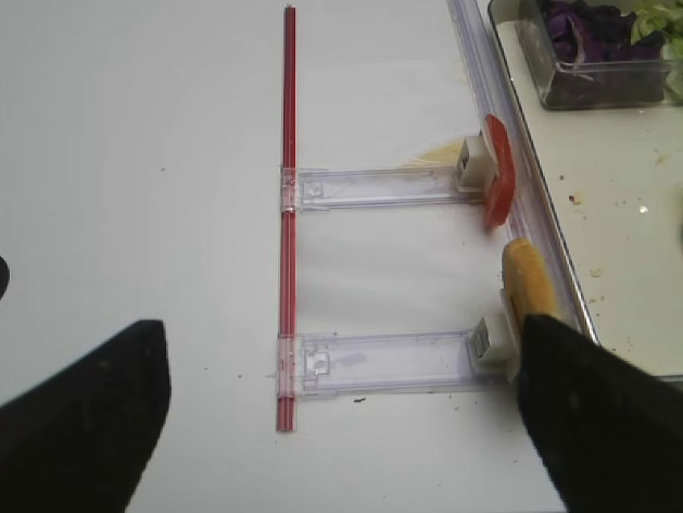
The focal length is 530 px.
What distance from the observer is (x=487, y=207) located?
37.2 cm

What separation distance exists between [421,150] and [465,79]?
0.093 meters

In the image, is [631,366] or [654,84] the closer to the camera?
[631,366]

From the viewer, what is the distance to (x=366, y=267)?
370 mm

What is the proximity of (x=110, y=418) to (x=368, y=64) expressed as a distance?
43.7 centimetres

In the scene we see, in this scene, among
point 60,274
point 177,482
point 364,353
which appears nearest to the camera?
point 177,482

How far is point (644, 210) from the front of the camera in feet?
1.276

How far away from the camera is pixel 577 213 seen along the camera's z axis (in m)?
0.389

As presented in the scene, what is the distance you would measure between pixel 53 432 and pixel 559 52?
467mm

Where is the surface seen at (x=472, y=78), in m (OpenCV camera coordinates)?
(0.116, -0.157, 0.465)

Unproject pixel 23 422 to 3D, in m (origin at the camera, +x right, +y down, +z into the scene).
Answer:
(-0.045, 0.023, 0.076)

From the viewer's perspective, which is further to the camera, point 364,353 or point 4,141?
point 4,141

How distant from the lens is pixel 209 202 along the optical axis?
1.314 feet

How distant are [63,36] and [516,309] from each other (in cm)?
48.2

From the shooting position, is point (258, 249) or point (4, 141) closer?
point (258, 249)

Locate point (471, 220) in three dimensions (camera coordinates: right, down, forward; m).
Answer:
(0.095, -0.027, 0.388)

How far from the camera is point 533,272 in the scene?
270 mm

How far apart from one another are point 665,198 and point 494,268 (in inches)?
5.70

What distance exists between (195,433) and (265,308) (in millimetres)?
86

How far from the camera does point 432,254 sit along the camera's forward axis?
1.228 feet

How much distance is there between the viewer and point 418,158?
0.419 m

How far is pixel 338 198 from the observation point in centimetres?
40.0

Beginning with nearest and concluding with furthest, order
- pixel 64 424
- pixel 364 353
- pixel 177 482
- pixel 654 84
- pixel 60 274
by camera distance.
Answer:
1. pixel 64 424
2. pixel 177 482
3. pixel 364 353
4. pixel 60 274
5. pixel 654 84
